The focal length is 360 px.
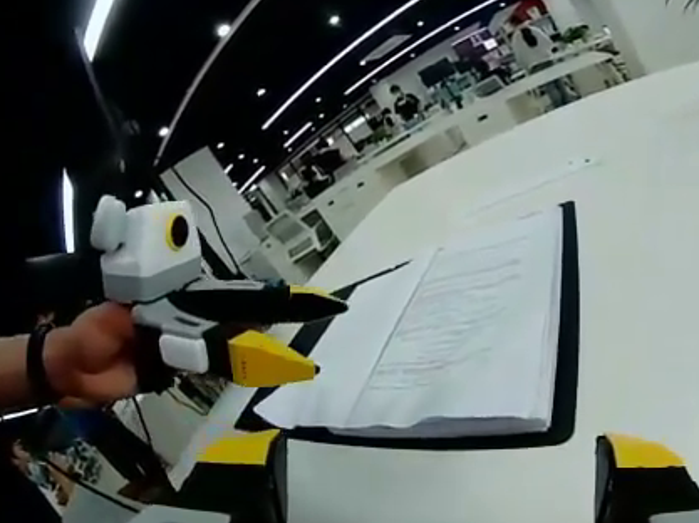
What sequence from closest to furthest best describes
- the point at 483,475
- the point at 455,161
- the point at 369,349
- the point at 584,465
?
1. the point at 584,465
2. the point at 483,475
3. the point at 369,349
4. the point at 455,161

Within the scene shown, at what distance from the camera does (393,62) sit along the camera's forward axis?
5.662 m

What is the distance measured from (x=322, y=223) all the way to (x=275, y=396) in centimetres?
313.8

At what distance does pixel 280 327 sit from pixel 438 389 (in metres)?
0.543

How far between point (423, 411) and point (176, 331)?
7.08 inches

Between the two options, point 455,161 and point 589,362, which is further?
point 455,161

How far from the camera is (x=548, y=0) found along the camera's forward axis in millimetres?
4716

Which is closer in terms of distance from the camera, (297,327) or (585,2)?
(297,327)

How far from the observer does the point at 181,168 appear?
4.638 meters

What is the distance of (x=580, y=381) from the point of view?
7.06 inches

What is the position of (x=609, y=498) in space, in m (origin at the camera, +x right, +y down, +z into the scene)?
(0.079, 0.078, 0.072)

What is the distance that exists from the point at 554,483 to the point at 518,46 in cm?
478.3

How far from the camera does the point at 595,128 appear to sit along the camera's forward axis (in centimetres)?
53.8

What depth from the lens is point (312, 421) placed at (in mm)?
340

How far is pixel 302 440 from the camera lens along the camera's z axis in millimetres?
343

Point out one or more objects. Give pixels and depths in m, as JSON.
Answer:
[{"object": "folder", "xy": [463, 322], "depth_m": 0.308}]

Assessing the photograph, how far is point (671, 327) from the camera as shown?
6.00 inches

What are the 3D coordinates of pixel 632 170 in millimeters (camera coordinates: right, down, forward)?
(346, -127, 331)
